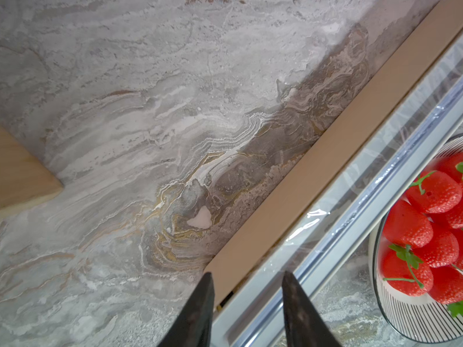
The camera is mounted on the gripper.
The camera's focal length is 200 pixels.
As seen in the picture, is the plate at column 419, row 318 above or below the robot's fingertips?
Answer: below
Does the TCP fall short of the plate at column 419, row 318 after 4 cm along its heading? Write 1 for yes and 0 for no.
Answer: 1
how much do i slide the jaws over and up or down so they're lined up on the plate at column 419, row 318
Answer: 18.5 cm right, then 14.1 cm down
